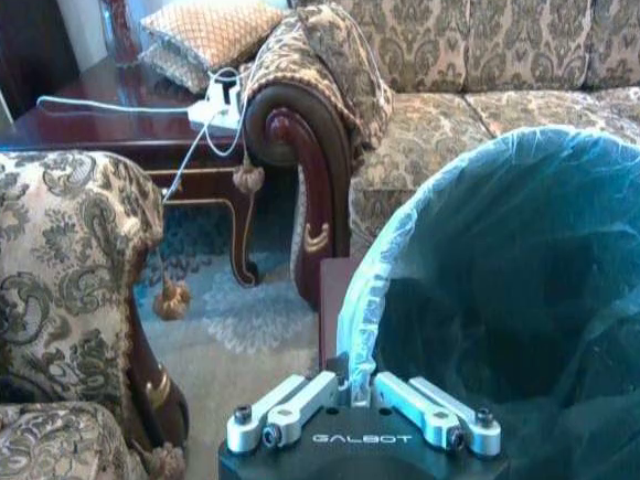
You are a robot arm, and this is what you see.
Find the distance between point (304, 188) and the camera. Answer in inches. Roughly 45.9 inches from the viewpoint.
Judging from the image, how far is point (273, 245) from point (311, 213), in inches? About 18.2 inches.
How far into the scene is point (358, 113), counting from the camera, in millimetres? I'd estimate 1186 millimetres.
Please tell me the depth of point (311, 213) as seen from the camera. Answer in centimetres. Estimated at 118.7 centimetres.
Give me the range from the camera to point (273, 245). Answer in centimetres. Depth: 160.4 centimetres.
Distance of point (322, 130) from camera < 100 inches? yes
